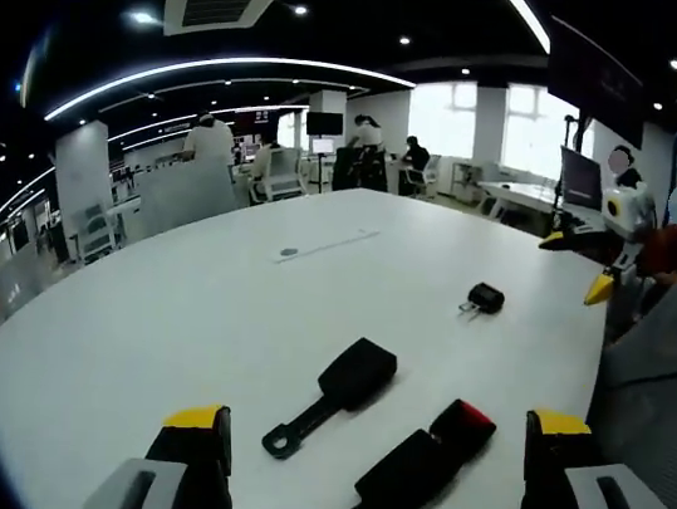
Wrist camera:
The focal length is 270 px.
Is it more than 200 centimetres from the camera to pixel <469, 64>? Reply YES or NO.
YES
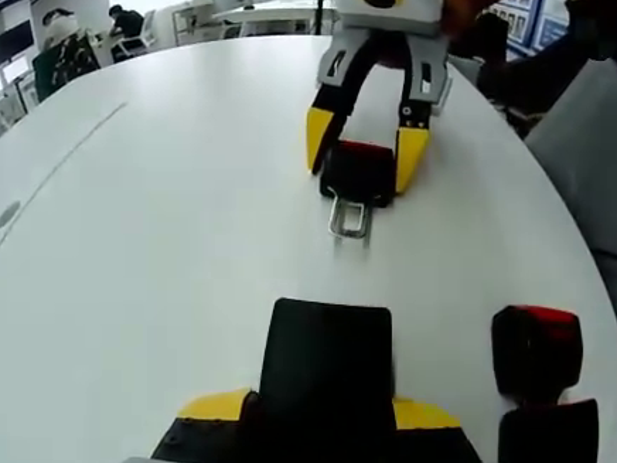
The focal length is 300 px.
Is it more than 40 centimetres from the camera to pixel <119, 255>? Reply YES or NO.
NO
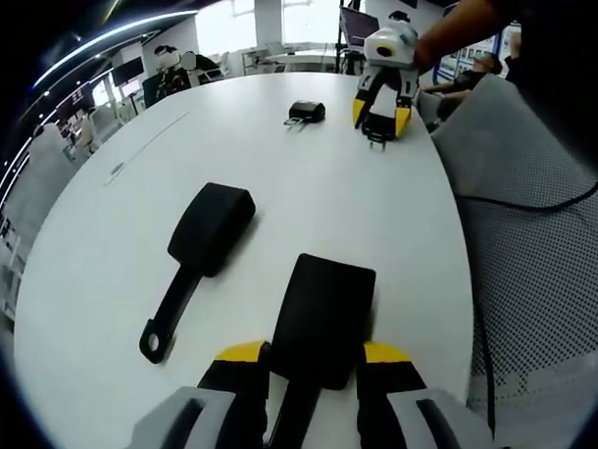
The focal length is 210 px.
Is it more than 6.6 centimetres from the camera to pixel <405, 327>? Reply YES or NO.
YES
